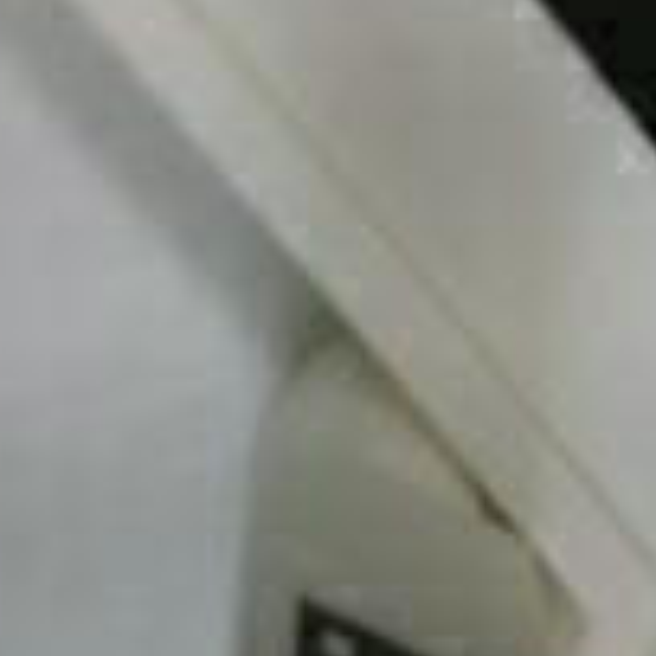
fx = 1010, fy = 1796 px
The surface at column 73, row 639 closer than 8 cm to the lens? No.
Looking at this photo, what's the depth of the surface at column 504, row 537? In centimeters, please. 11.8 cm.
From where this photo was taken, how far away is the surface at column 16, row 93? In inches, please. 5.6 in.
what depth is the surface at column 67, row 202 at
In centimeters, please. 14.3 cm.
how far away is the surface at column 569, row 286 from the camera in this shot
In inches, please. 4.6 in.
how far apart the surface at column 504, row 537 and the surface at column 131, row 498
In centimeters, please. 5.9 cm.
